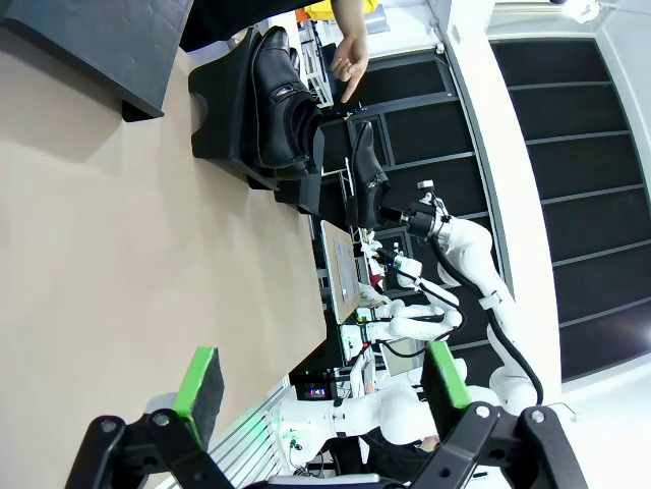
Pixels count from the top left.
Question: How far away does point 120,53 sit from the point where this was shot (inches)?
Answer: I'd estimate 10.3 inches.

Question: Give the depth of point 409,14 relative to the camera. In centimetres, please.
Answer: Its depth is about 466.7 centimetres.

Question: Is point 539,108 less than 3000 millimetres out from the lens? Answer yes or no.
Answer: No.

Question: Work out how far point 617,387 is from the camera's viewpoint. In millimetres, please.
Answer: Its depth is about 3435 millimetres.

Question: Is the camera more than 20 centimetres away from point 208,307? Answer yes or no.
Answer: Yes.

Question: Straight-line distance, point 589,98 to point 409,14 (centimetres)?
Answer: About 289.4 centimetres.

